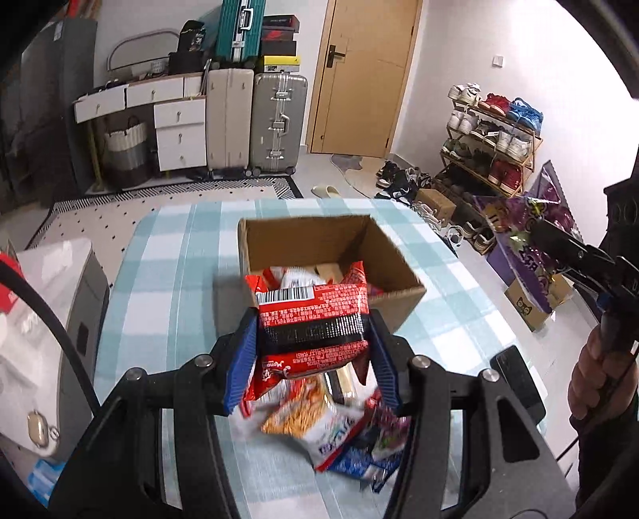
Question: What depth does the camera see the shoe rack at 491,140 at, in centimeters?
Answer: Estimated at 108.9 centimeters.

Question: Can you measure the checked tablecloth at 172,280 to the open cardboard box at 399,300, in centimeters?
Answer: Looks like 33.7 centimeters.

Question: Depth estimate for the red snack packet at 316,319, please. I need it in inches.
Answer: 4.2 inches, roughly.

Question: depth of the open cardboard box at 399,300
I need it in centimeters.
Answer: It's roughly 26.3 centimeters from the lens.

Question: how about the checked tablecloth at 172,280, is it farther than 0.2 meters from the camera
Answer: yes

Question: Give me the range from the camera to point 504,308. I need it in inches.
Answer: The camera is 39.9 inches from point 504,308.

